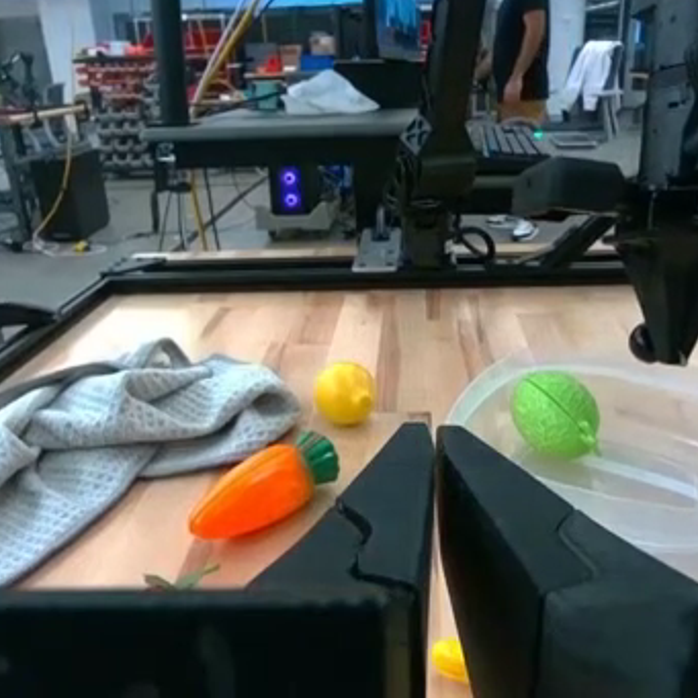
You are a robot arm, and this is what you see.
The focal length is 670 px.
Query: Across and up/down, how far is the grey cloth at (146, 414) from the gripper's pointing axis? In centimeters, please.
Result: 15.6 centimeters left; 13.7 centimeters down.
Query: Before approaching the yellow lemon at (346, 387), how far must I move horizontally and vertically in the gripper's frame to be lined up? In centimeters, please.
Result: 2.9 centimeters left; 13.3 centimeters down.
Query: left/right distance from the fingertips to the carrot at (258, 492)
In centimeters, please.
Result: 7.2 centimeters left.
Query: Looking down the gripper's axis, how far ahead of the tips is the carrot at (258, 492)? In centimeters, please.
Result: Around 21.1 centimeters.
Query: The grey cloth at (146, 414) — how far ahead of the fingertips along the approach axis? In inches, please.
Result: Around 11.2 inches.
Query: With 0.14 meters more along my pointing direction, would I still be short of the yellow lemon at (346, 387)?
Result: Yes.
